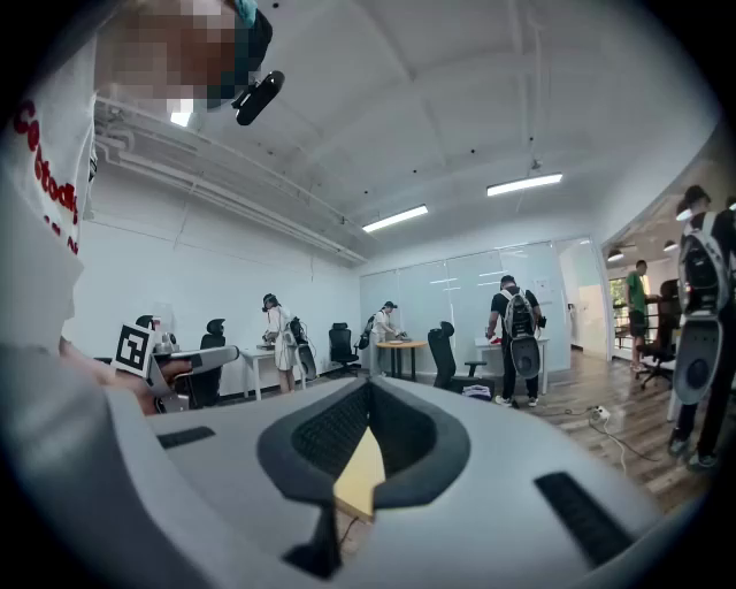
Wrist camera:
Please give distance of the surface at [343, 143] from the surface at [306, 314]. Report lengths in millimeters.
approximately 3084 mm
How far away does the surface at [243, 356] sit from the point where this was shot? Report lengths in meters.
approximately 2.161 m
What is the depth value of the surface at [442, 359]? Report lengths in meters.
approximately 1.551 m
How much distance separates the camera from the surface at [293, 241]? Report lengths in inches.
approximately 130.1 in
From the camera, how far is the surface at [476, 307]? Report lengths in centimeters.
approximately 292.2 cm
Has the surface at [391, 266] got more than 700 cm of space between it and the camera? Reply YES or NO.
NO
